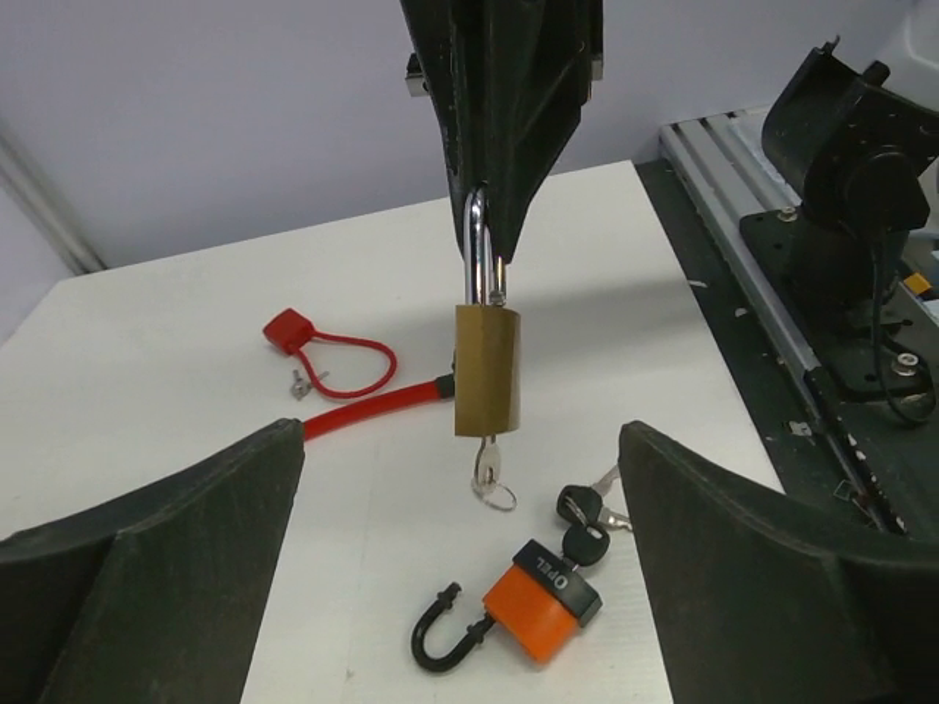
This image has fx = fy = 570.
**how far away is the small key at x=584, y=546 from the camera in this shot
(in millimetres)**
approx. 290 mm

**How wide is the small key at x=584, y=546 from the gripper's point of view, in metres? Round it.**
approx. 0.02 m

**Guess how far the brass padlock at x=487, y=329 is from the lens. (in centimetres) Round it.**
approx. 17 cm

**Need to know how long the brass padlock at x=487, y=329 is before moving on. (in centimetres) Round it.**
approx. 4 cm

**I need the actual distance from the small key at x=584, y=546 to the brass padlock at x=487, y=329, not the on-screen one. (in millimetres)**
approx. 171 mm

